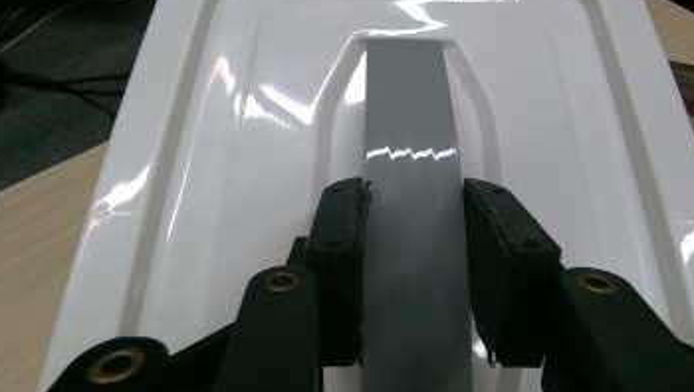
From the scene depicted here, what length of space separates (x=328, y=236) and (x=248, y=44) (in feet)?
0.274

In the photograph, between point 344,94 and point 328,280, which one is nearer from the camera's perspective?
point 328,280

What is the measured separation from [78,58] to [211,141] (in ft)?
5.610

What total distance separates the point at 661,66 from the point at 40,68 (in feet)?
5.976

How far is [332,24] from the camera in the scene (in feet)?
0.446

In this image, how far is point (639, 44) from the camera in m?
0.122

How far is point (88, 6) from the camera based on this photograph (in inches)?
66.00

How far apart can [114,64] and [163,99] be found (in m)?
1.605

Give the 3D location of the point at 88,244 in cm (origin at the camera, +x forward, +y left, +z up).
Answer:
(9.8, 5.6, -1.1)

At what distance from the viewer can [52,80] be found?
1465 mm

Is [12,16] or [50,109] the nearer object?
[50,109]

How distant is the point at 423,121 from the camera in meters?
0.107

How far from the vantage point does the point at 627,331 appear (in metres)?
0.055

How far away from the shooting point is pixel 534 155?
11.0 cm

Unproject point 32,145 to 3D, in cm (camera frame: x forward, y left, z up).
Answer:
(131.8, 91.8, 14.9)

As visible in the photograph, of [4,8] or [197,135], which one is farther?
[4,8]

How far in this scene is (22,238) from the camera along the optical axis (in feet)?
1.218

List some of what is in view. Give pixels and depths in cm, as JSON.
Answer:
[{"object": "grey handle", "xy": [411, 155], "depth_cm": 10.2}]
